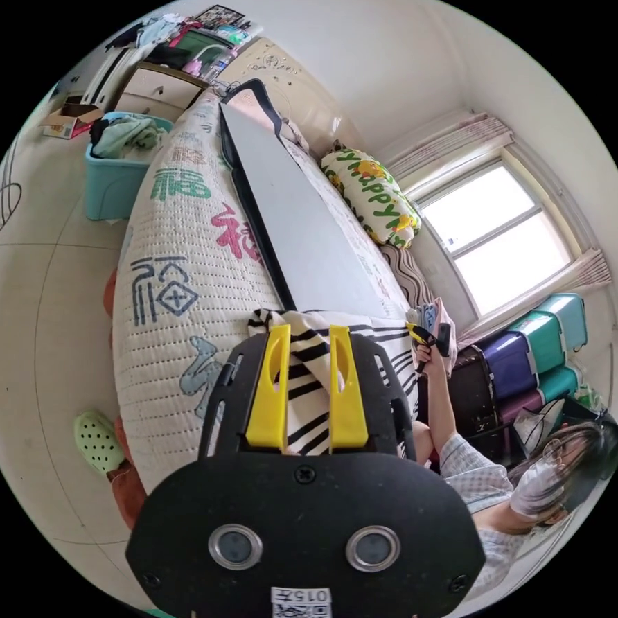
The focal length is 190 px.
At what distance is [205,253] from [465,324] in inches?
78.73

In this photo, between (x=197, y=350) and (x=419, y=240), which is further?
(x=419, y=240)

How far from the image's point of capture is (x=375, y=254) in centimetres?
115.1

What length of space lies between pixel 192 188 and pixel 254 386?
294mm

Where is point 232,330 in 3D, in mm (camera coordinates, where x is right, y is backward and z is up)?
(-70, -169, -19)

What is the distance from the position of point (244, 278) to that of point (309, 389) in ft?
0.481

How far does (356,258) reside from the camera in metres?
0.631

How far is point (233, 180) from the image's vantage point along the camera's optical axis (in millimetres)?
313

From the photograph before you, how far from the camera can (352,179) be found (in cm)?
141.4

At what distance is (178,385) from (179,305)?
0.222 feet

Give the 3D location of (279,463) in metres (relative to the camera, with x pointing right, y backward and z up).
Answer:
(-0.009, -0.045, -0.045)

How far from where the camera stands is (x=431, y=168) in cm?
149.0

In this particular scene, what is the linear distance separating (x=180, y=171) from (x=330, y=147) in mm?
2028

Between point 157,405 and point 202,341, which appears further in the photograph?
point 202,341

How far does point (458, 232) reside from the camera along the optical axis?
5.359 ft

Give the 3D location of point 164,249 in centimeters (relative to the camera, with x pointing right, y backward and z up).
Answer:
(-14.7, -16.2, 6.3)

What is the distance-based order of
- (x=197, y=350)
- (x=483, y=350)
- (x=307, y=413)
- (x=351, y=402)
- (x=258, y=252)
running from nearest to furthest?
1. (x=351, y=402)
2. (x=197, y=350)
3. (x=307, y=413)
4. (x=258, y=252)
5. (x=483, y=350)

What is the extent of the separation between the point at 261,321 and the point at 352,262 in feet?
1.440

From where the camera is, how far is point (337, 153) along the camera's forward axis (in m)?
1.394

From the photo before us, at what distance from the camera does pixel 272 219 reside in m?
0.316

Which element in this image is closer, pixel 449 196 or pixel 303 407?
pixel 303 407

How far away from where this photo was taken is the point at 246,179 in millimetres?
327

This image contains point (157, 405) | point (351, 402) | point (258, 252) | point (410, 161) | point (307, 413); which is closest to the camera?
point (351, 402)
